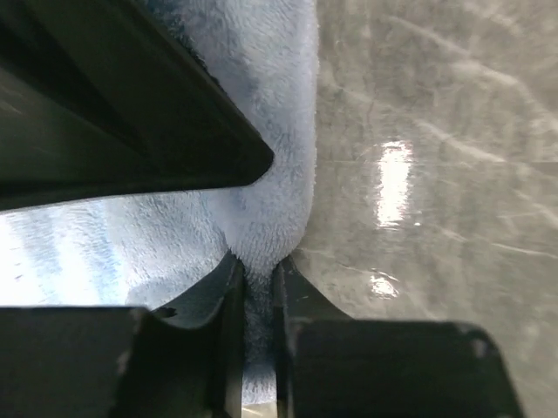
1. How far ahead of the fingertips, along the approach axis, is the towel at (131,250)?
0.2 inches
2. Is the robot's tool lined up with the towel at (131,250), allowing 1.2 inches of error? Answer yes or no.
no
